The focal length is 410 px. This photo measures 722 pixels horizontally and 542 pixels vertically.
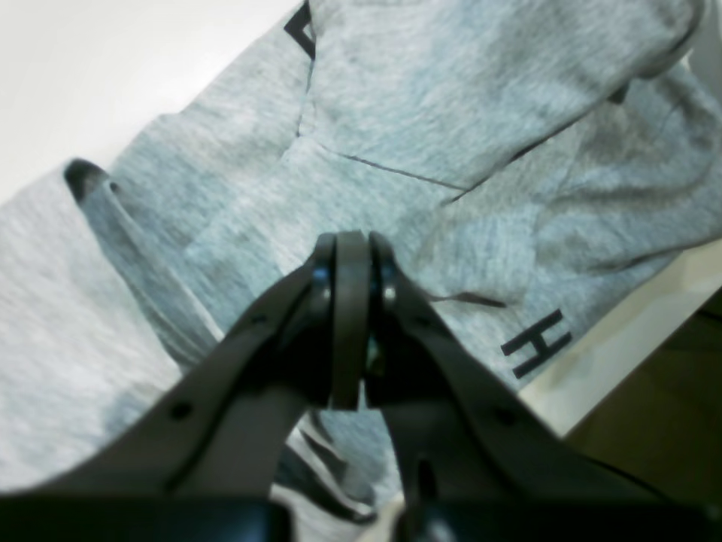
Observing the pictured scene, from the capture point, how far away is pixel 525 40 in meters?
0.178

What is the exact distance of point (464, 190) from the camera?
0.182 meters

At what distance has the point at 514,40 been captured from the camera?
0.177 metres

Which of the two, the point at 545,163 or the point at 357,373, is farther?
the point at 545,163

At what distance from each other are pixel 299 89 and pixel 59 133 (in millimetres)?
90

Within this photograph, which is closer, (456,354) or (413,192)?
(456,354)

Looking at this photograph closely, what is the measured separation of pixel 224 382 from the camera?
0.228 feet

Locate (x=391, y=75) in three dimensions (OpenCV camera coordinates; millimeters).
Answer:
(12, -81, 170)

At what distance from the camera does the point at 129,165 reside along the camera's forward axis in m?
0.148

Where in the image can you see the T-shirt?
(466, 113)

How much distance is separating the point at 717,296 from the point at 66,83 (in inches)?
13.27

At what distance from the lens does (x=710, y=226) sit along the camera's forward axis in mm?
234

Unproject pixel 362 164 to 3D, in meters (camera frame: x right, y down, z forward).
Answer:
(0.000, -0.043, 0.165)

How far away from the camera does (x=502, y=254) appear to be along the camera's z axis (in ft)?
0.616

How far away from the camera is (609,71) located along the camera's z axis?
18.7cm

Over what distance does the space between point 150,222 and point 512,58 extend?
0.538 feet

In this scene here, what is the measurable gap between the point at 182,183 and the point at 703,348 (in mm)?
289

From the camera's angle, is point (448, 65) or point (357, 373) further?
point (448, 65)
